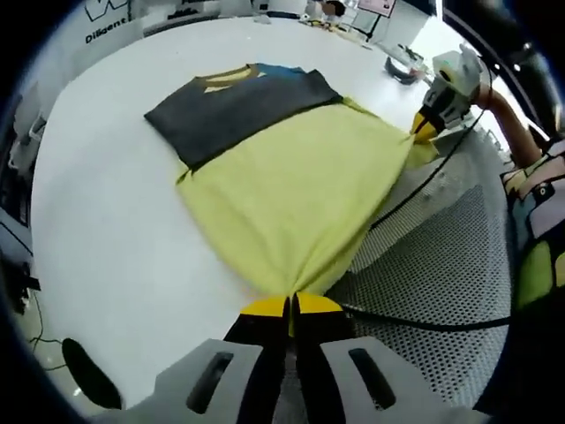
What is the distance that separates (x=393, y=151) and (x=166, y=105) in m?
0.347

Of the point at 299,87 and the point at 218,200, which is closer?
the point at 218,200

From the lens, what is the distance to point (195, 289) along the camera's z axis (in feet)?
0.463

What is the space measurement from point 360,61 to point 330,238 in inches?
32.15

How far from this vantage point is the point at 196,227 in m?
0.163

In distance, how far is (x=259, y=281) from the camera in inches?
5.29

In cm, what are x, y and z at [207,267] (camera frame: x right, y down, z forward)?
(-7.0, 5.0, 15.2)

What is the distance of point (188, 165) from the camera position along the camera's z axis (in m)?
0.183

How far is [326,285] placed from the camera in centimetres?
12.9

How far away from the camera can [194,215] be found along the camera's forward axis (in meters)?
0.165

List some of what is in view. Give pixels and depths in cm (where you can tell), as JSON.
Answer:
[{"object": "grey mesh chair", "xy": [433, 291]}, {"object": "round white table", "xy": [106, 221]}, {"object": "dark grey folded shirt", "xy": [238, 102], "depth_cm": 23.5}, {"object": "yellow-green garment", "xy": [296, 199], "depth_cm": 17.7}]

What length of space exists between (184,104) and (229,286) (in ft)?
0.842

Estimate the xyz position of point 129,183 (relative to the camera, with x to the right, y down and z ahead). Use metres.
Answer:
(-0.183, -0.033, 0.158)

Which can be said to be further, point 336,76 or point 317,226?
point 336,76

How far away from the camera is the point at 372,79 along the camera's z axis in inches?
17.94

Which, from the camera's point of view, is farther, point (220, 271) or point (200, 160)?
point (200, 160)

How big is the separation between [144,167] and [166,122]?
0.073 meters

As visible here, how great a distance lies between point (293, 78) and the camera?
290 mm
